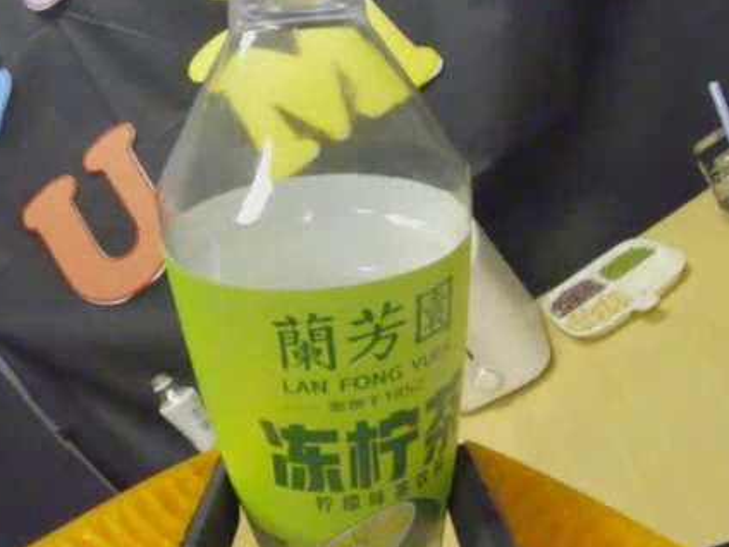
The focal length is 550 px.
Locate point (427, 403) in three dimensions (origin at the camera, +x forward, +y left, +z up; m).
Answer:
(0.102, -0.012, -0.028)

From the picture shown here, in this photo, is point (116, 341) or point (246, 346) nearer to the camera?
point (246, 346)

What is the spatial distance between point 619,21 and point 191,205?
0.818 meters

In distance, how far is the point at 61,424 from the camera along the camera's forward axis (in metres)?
0.975

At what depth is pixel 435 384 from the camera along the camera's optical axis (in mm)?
101

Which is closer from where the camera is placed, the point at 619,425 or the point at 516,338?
the point at 619,425

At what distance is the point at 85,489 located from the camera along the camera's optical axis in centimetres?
93.9

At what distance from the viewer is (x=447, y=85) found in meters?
0.741

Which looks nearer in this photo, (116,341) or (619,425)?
(619,425)

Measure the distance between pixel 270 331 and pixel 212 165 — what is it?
1.29 inches

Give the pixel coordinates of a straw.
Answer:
[726,117]

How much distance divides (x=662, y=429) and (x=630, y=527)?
312 millimetres

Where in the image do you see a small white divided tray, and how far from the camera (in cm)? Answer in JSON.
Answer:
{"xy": [616, 284], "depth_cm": 55.3}

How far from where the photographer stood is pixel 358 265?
8.5cm

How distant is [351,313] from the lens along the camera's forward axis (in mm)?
87

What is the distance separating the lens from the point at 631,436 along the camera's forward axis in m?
0.365

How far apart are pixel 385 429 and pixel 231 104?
2.82 inches

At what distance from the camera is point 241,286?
8.6 cm

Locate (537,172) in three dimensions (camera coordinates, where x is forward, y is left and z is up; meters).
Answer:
(0.755, -0.248, 0.161)

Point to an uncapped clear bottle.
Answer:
(322,355)
